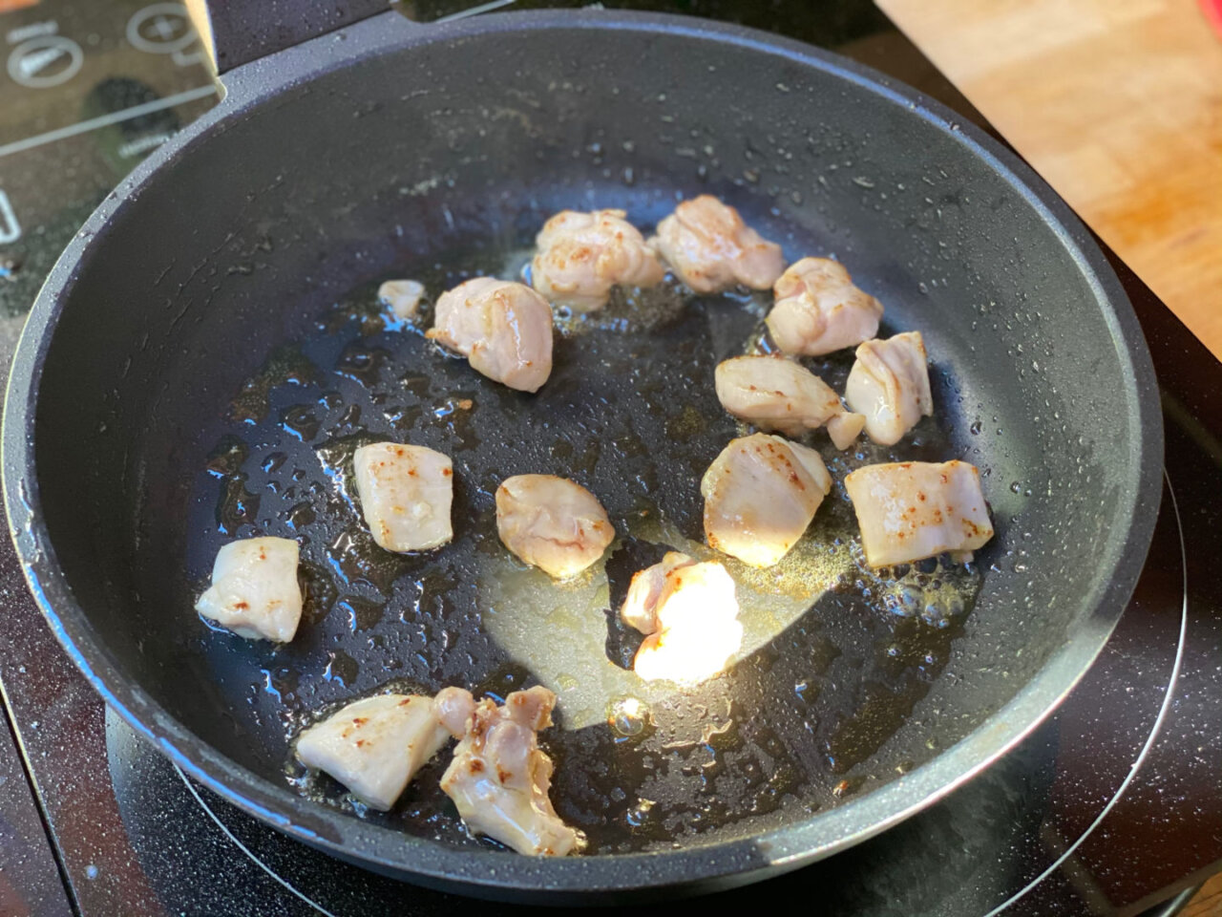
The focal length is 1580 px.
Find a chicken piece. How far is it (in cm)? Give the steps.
Position in the image: (506, 772)
Opposite edges: (465, 691), (537, 855)
Apparent size = sqrt((537 - 465)**2 + (855 - 691)**2) = 179 px
Physical size ~ 4.3 cm
Depth = focal length * physical size / apparent size = 1580 * 4.3 / 179 = 38.0 cm
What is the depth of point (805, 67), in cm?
46.9
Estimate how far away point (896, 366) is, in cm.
45.3
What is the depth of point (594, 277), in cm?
47.3
